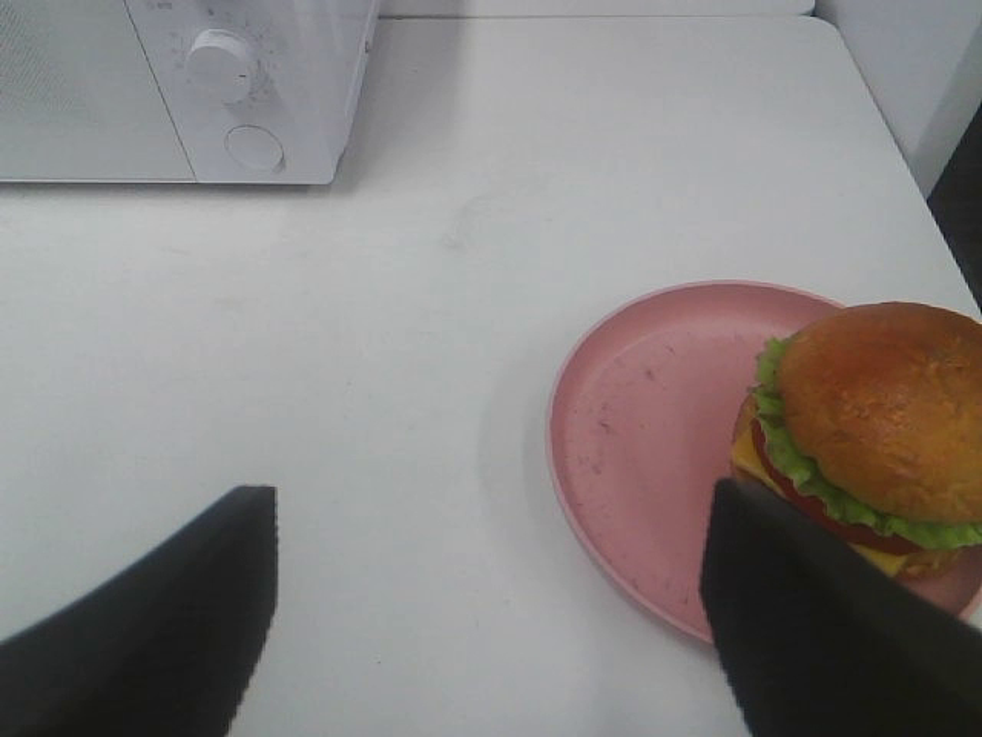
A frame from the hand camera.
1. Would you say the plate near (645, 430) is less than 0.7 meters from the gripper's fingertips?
Yes
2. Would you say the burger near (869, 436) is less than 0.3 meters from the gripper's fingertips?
Yes
